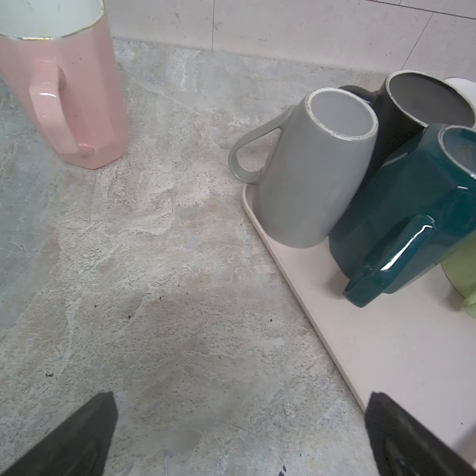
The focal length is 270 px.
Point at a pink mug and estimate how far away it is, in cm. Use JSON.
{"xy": [48, 42], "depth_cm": 16.1}
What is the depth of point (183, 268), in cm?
22.6
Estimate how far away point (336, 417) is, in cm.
19.0
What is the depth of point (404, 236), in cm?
17.3
